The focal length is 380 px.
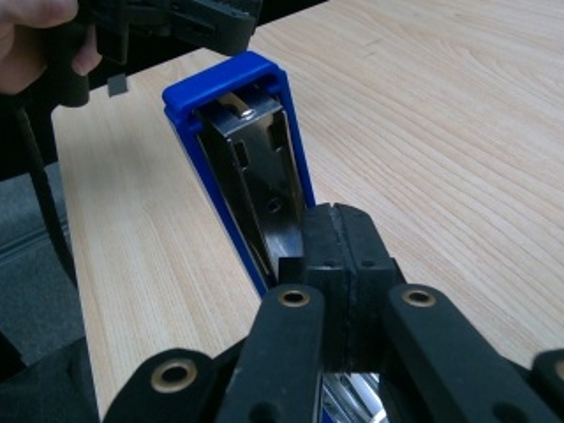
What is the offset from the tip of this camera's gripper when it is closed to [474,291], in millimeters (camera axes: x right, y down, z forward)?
(78, 32, 66)

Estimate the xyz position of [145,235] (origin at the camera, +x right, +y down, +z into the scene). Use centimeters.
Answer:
(-8.8, 1.5, 25.1)

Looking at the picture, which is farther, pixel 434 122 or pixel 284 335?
pixel 434 122

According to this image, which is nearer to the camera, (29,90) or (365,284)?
(365,284)

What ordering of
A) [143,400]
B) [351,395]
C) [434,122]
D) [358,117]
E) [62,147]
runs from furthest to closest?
[62,147]
[358,117]
[434,122]
[351,395]
[143,400]

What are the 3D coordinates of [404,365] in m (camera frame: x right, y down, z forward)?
(0.021, 0.026, 0.064)

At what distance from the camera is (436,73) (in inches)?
12.68

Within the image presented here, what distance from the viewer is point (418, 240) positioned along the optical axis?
0.205 m

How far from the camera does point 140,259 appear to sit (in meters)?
0.237

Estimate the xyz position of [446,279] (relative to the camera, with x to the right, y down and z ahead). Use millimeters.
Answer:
(82, 33, 185)

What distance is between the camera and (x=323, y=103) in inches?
12.70

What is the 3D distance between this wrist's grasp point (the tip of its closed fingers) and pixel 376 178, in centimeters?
14.4

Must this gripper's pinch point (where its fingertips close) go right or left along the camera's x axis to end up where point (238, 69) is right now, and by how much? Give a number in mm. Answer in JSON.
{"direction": "left", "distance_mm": 24}

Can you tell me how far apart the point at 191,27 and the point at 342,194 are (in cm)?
12.9

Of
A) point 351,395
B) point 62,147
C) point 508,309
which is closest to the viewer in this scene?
point 351,395

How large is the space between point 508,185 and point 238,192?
190 millimetres

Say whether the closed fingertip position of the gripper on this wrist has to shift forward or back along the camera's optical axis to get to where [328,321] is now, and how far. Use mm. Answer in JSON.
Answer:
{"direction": "back", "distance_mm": 34}

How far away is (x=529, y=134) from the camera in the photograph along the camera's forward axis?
9.68 inches

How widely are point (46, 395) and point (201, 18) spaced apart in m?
0.267

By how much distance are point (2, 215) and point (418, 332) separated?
1.664m

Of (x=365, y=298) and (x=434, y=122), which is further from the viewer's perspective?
(x=434, y=122)

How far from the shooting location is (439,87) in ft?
1.002

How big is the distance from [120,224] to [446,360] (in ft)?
0.816

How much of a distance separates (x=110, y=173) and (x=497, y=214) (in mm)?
278

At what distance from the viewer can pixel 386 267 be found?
0.077 meters

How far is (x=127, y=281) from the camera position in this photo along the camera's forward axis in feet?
0.745

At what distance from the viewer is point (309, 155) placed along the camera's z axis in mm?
275
